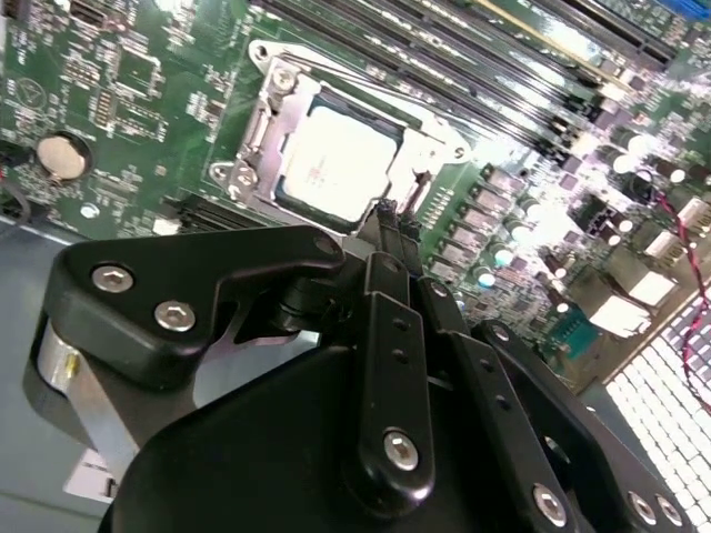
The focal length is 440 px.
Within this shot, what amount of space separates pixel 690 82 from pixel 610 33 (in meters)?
0.047

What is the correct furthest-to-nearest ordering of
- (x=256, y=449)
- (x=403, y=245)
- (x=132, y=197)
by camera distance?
(x=132, y=197) > (x=403, y=245) > (x=256, y=449)

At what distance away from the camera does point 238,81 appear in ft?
0.602

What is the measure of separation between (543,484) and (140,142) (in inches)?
7.92

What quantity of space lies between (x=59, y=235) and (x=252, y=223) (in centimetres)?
9.7

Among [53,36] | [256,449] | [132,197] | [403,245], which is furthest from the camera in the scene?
[132,197]

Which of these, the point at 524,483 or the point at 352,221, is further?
the point at 352,221

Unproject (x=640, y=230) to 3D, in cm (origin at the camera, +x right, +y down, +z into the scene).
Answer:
(13.9, -1.6, 21.2)

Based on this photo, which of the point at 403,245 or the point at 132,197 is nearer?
the point at 403,245

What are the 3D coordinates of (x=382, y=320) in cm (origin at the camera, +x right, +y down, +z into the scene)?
(0.6, 1.1, 9.0)

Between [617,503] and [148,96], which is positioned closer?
[617,503]

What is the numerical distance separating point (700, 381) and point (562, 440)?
127 mm

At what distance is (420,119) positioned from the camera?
0.618 ft

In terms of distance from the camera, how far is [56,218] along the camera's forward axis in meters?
0.216

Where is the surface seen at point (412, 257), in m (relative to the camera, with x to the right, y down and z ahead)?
(0.019, -0.002, 0.139)

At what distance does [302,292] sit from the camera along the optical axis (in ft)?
0.346

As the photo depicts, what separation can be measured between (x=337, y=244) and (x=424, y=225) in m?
0.108

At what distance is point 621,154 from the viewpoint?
19.0 cm

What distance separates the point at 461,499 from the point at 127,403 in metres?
0.053

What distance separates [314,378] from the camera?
0.078 m

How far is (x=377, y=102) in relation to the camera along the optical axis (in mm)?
184

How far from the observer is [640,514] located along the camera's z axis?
75 mm

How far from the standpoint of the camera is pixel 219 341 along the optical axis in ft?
0.299
